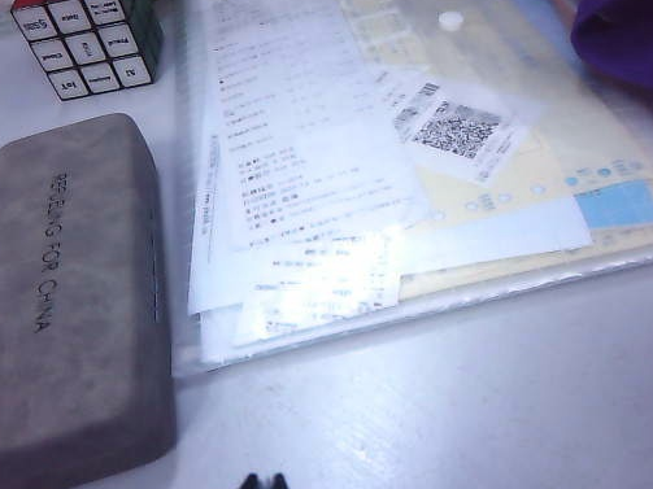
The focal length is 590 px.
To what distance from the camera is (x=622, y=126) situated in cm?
23.9

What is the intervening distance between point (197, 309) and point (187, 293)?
0.01 m

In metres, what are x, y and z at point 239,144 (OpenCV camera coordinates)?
(-0.041, -0.047, 0.275)

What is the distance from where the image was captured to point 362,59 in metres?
0.30

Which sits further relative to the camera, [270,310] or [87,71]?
[87,71]

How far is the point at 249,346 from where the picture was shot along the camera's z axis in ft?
0.67

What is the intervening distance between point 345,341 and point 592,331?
8.0cm

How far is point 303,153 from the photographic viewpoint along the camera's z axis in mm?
261

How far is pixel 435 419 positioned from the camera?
182 mm

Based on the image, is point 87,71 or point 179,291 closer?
point 179,291

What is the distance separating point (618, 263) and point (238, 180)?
0.15m

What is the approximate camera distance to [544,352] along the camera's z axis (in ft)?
0.63

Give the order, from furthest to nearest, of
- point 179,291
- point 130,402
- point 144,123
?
point 144,123, point 179,291, point 130,402

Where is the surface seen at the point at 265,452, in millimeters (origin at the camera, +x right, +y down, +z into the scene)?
(-19, 65, 184)

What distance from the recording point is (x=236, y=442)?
187 mm

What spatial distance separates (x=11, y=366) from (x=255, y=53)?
0.695 ft

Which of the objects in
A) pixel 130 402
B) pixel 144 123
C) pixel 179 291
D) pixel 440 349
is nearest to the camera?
pixel 130 402

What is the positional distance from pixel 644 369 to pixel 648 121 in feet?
0.36

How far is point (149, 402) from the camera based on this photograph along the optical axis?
0.17 metres

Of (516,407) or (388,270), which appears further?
(388,270)

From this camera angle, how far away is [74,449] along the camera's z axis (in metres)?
0.17

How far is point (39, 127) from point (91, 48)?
0.174ft

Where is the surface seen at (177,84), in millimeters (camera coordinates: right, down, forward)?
(-83, -89, 329)
